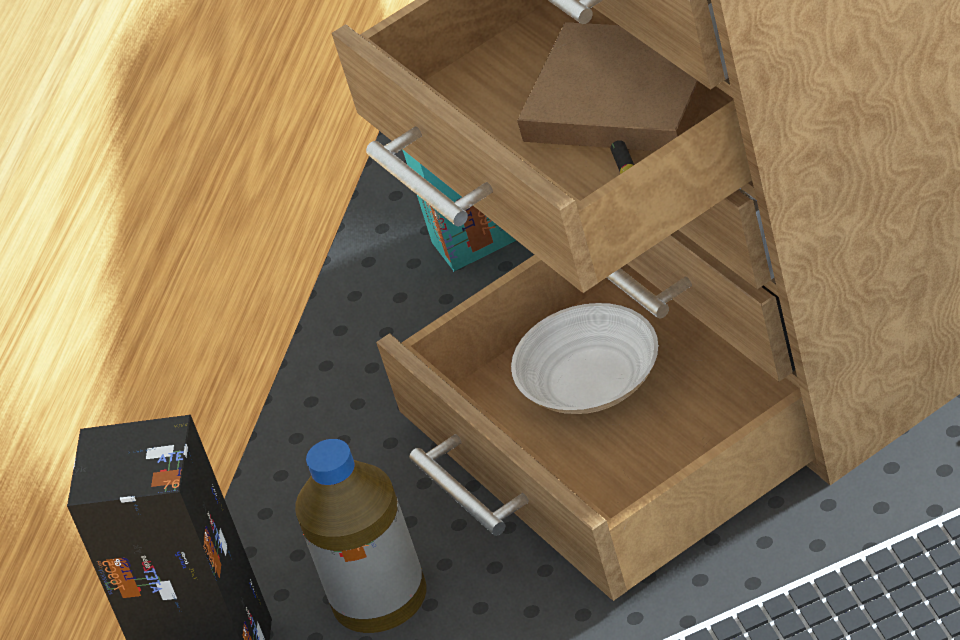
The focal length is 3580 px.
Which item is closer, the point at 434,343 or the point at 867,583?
the point at 867,583

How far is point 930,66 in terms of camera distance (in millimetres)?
2312

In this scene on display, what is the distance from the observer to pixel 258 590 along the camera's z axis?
2463 mm

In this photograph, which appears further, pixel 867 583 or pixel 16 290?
pixel 16 290

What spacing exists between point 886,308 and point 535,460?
25.7cm

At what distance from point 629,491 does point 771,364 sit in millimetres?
153

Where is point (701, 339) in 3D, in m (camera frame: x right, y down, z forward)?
(0.159, 0.014, 2.574)

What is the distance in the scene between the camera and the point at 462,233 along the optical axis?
2.687m

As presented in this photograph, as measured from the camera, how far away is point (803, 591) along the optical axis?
7.797ft

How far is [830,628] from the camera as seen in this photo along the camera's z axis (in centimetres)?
234.8

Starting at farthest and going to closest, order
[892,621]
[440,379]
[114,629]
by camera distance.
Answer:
[114,629], [440,379], [892,621]

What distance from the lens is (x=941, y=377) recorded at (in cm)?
247.7

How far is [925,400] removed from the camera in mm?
2479

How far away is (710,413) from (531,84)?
0.281 meters

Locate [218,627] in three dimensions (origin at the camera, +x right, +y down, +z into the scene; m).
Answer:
(-0.174, 0.205, 2.391)

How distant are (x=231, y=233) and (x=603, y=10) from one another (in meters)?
0.864

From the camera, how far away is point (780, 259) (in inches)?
91.28

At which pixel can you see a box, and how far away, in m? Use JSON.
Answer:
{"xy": [609, 92], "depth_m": 2.350}
